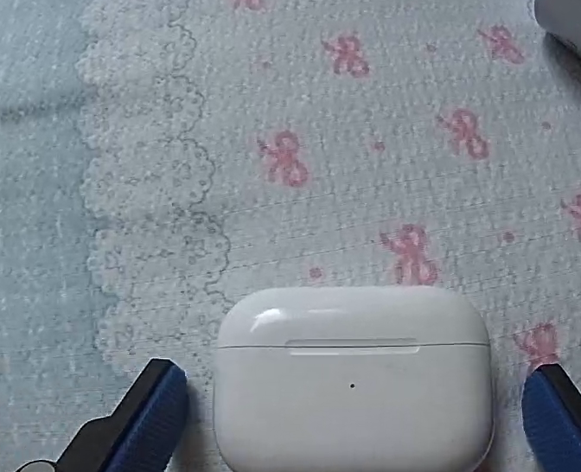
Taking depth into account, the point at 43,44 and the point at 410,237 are 5.3 inches apart.
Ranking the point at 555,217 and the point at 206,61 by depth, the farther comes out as the point at 206,61.
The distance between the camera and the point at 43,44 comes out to 6.2 inches.
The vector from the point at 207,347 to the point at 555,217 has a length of 3.6 inches.
